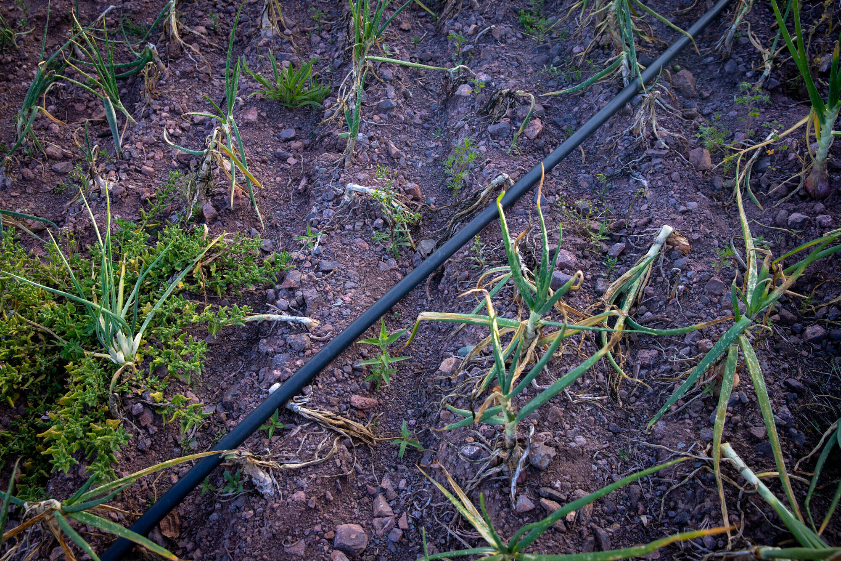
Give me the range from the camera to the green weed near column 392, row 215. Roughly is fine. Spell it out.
fifty-six centimetres
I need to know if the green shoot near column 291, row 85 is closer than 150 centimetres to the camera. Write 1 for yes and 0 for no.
1
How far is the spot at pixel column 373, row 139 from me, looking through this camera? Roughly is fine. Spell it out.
sixty-three centimetres
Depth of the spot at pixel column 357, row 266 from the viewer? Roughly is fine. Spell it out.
fifty-four centimetres
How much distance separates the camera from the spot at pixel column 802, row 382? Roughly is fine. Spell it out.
forty-three centimetres
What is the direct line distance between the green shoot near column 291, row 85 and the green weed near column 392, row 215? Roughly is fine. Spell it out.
twenty-two centimetres
